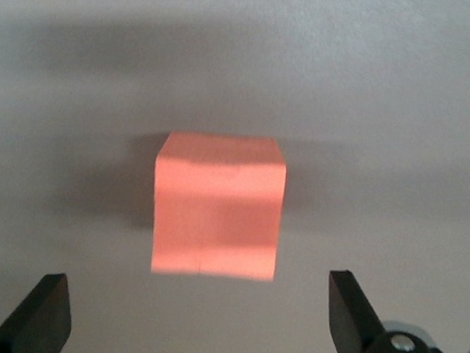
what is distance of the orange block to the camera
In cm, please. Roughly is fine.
22 centimeters
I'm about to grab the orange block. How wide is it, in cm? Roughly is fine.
6 centimeters
